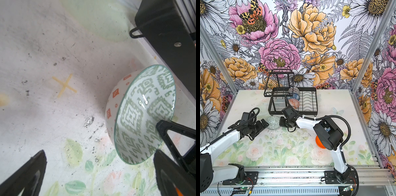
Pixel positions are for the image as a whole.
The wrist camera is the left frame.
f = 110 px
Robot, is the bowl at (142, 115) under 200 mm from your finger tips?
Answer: Yep.
